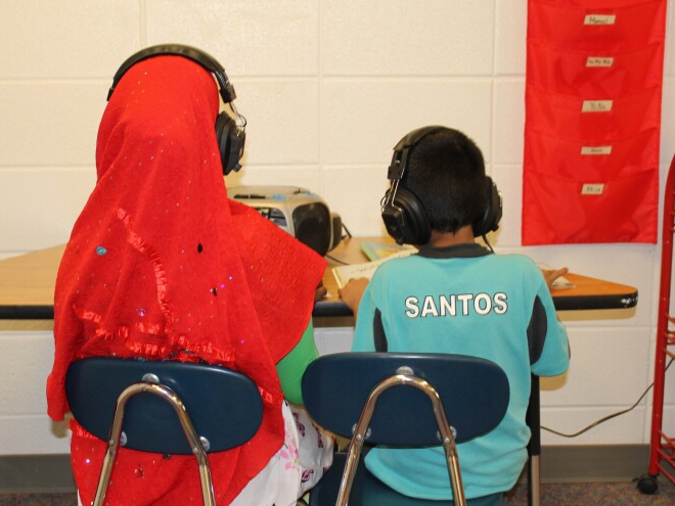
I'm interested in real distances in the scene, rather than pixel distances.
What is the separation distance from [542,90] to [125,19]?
3.81ft

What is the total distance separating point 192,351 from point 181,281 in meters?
0.11

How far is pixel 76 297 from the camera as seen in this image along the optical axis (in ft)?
3.96

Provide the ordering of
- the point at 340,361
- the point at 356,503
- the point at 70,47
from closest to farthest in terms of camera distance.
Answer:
1. the point at 340,361
2. the point at 356,503
3. the point at 70,47

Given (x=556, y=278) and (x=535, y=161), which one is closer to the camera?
(x=556, y=278)

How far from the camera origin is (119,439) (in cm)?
126

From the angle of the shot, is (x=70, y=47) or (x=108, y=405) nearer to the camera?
(x=108, y=405)

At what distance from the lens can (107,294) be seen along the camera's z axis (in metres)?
1.20

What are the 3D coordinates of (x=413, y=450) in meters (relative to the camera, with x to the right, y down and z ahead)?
(0.13, 0.34, 1.42)

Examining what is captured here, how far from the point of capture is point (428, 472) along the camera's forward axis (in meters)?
1.40

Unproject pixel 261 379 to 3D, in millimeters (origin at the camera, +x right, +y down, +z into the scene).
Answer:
(-115, 191, 1245)

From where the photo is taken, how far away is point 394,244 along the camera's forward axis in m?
2.08

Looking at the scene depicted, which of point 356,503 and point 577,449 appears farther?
point 577,449

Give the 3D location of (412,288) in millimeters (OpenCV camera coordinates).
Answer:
(123, 59, 1363)

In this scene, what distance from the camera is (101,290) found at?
3.94 feet

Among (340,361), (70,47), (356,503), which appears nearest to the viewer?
(340,361)

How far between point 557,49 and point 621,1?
8.2 inches

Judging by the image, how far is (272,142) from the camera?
7.63 ft

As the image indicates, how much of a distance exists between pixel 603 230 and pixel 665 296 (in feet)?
0.83

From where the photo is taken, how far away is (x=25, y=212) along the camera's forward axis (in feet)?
7.61

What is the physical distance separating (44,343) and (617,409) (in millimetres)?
1726

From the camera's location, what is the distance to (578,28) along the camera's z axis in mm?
2262

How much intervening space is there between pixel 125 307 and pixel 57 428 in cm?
142
